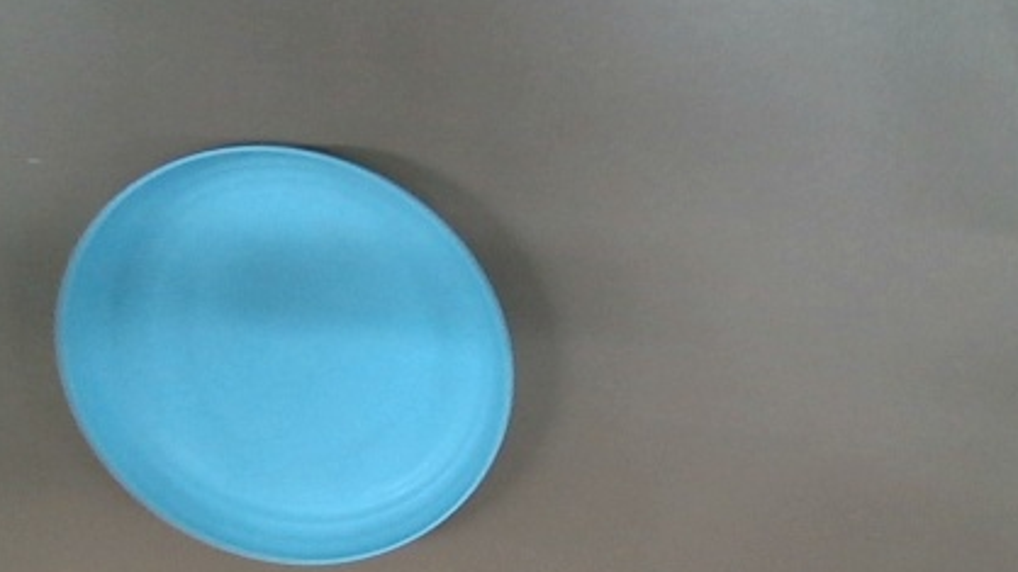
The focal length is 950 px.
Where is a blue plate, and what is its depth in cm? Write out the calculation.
Position in the image: (288, 351)
Endpoints: (76, 250), (492, 458)
Apparent size = sqrt((492 - 76)^2 + (458 - 250)^2) = 465 px
Actual size: about 20.5 cm
Depth = focal length * actual size / apparent size = 950 * 20.5 / 465 = 41.9 cm
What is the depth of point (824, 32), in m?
0.357
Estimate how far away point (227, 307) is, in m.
0.429
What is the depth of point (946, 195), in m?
0.377
